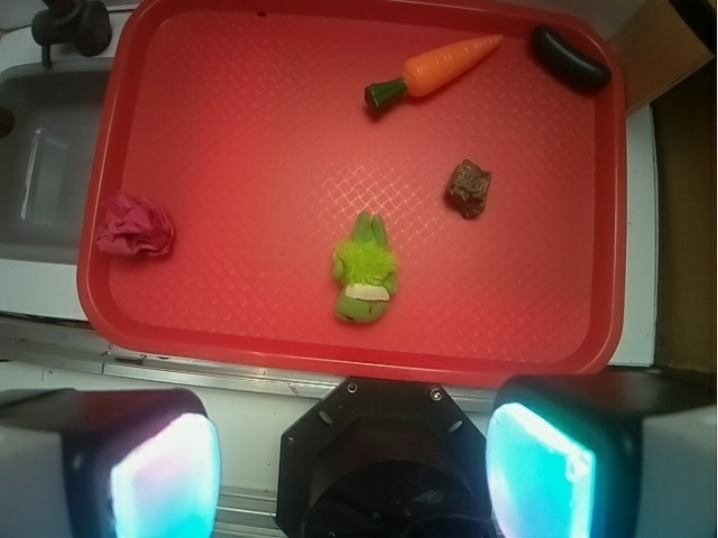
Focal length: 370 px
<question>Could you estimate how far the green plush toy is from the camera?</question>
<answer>265mm</answer>
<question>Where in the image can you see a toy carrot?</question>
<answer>[438, 66]</answer>
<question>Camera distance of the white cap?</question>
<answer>I don't see a white cap.</answer>
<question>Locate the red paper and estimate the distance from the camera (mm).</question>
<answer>[134, 224], 257mm</answer>
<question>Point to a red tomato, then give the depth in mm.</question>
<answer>There isn't a red tomato in this view.</answer>
